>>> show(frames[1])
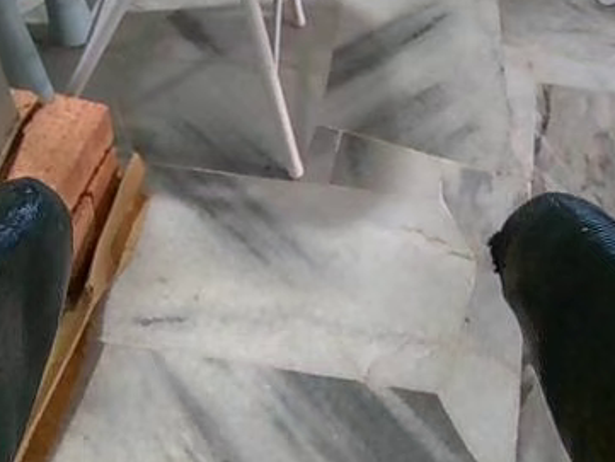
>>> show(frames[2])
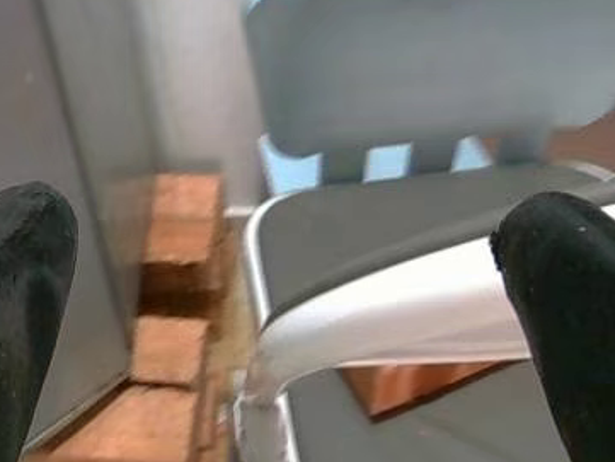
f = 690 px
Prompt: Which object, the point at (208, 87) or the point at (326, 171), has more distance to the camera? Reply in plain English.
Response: As for the point at (208, 87) and the point at (326, 171), the farther away is the point at (208, 87).

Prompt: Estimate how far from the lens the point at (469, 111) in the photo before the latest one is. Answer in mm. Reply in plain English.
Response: The distance between the lens and the point at (469, 111) in the photo before the latest one is 1207 millimetres.

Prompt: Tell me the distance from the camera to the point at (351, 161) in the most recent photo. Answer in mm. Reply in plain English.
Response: The point at (351, 161) in the most recent photo lies at roughly 670 millimetres from the camera.

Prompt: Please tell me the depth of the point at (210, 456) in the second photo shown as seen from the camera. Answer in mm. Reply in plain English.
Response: The point at (210, 456) in the second photo shown has a depth from the camera of 822 millimetres.

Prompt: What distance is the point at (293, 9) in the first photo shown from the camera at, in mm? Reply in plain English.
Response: The z-distance from the camera to the point at (293, 9) in the first photo shown is 1301 millimetres.

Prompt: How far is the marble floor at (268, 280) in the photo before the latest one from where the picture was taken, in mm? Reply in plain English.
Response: Seen from the camera, the marble floor at (268, 280) in the photo before the latest one lies at a depth of 967 millimetres.

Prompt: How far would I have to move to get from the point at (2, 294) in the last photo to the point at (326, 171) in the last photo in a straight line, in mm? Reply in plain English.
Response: A straight line from the point at (2, 294) in the last photo to the point at (326, 171) in the last photo would be 608 millimetres long.

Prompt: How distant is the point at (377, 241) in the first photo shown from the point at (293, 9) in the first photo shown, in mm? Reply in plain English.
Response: The point at (377, 241) in the first photo shown lies at a distance from the point at (293, 9) in the first photo shown of about 534 millimetres.

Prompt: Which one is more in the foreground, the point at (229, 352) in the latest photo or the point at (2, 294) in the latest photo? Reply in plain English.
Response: Of the point at (229, 352) in the latest photo and the point at (2, 294) in the latest photo, the shallower in depth is the point at (2, 294) in the latest photo.

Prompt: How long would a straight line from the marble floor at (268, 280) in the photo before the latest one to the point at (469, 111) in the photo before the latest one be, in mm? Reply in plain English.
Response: The estimated distance from the point at (469, 111) in the photo before the latest one to the marble floor at (268, 280) in the photo before the latest one is 491 millimetres.

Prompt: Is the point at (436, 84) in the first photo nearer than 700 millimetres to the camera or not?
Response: nope

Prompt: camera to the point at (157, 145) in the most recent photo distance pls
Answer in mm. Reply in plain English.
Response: The distance from the camera to the point at (157, 145) in the most recent photo is 1040 millimetres.

